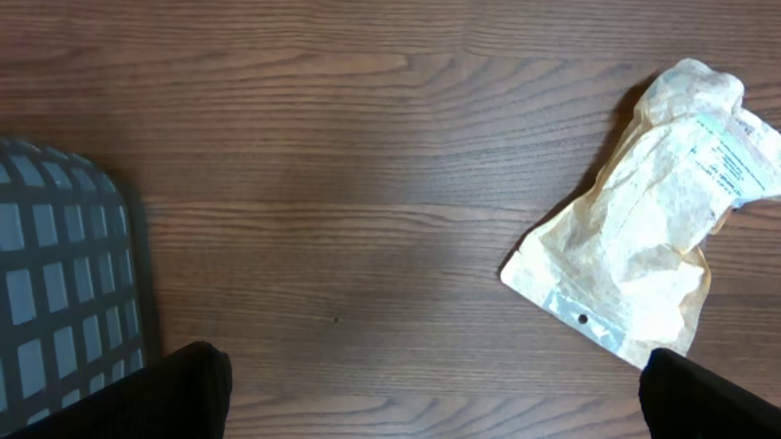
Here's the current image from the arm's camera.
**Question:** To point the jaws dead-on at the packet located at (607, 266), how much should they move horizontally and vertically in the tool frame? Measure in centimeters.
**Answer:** right 13.4; down 10.9

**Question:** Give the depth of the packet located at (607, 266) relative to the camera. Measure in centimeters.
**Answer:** 33.0

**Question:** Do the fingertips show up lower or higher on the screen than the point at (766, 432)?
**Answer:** higher

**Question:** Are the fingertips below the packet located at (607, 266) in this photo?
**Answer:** yes

